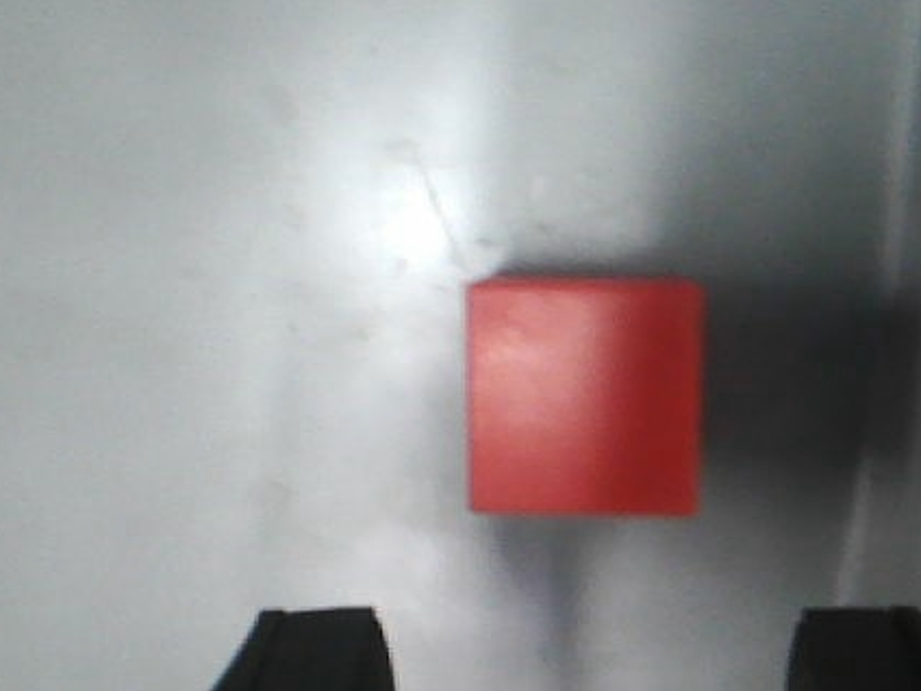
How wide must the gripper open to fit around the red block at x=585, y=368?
4 centimetres.
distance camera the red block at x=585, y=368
16 centimetres.
